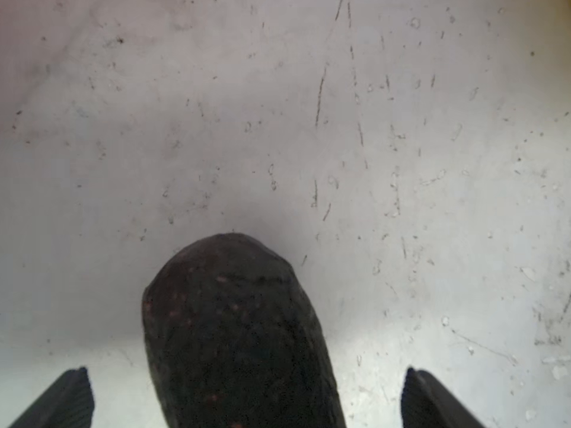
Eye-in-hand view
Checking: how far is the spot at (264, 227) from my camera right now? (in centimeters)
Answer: Around 14.4 centimeters.
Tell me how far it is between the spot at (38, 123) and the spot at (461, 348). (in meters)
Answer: Estimated: 0.169 meters.
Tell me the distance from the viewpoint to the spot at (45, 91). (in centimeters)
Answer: It's about 12.9 centimeters away.
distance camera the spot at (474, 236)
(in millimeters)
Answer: The camera is 157 millimeters from the spot at (474, 236).
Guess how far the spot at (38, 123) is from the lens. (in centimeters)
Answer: Roughly 12.9 centimeters from the viewpoint.
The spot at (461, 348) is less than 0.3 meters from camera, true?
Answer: yes
